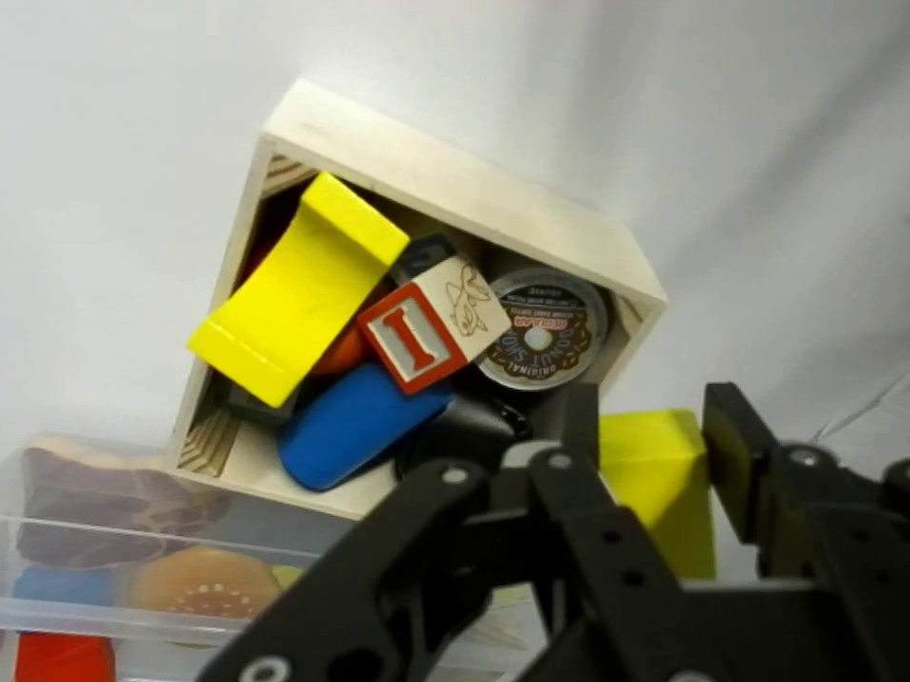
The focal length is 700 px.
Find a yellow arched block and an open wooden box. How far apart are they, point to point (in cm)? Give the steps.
Yellow arched block: at (303, 293), depth ≈ 20.4 cm
Open wooden box: at (458, 188), depth ≈ 21.9 cm
Gap across the image ≈ 5.6 cm
Depth gap = 21.9 − 20.4 = 1.5 cm
Straight-line distance = √(gap across the image² + depth gap²) = √(5.6² + 1.5²) = 5.8 cm
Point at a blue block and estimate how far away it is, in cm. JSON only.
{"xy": [357, 425], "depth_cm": 23.8}
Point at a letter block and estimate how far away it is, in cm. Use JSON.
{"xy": [410, 341], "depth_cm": 21.7}
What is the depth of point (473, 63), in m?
0.237
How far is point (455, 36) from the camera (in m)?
0.232
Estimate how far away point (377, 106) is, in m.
0.241
